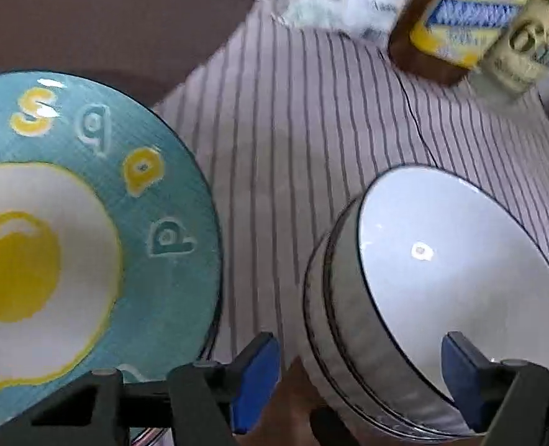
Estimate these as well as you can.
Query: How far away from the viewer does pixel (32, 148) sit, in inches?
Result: I'd say 8.9 inches.
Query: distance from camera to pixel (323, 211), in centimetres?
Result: Its depth is about 29.3 centimetres.
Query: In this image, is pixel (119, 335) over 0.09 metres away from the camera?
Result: yes
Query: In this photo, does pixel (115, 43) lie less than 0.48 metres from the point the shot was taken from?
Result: yes
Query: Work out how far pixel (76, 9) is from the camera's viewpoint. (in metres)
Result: Estimated at 0.318 metres.
